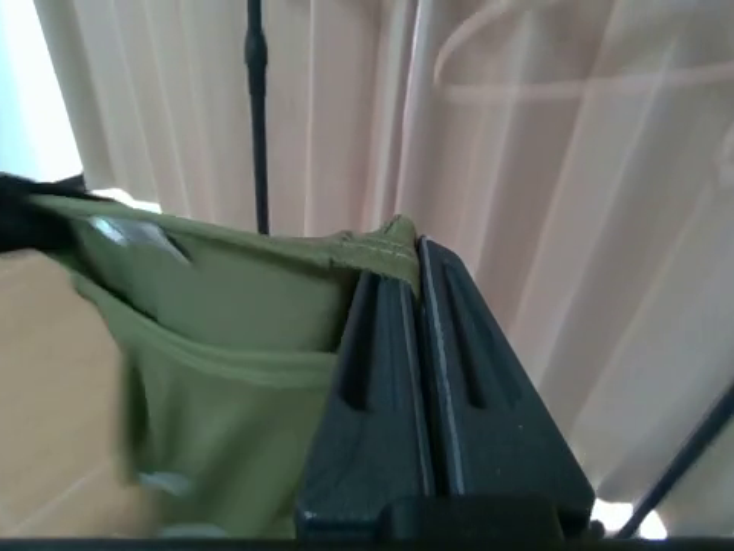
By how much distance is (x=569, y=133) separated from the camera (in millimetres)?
728

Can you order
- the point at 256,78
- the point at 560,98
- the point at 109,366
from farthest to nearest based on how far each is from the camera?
1. the point at 109,366
2. the point at 256,78
3. the point at 560,98

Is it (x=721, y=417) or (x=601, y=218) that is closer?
(x=721, y=417)

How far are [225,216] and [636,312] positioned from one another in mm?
999

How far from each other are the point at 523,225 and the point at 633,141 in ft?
0.707

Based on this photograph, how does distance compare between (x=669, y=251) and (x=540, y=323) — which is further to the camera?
(x=540, y=323)

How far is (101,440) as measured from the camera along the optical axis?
1086 mm

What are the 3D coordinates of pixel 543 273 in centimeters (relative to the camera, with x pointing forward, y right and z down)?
(88.5, 31.6, -0.4)

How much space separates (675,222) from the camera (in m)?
0.718

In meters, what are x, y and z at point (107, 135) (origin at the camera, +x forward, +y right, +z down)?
(1.426, -0.743, -0.401)

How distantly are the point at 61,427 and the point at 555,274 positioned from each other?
109.0 cm

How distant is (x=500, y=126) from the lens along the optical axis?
2.572ft

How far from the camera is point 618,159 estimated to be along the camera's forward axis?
2.350ft

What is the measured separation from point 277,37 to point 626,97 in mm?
616

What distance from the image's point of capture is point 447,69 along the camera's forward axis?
772 millimetres

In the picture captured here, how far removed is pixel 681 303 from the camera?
77.7 cm

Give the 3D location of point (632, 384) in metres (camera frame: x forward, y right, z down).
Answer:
(0.916, 0.496, 0.205)

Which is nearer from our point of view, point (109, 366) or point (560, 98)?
point (560, 98)

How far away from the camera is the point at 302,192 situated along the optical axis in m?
1.132

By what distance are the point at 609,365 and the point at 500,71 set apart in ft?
1.850

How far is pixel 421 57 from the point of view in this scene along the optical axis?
786 millimetres

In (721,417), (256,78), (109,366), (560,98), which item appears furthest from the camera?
(109,366)

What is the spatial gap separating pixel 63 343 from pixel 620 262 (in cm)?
129.4
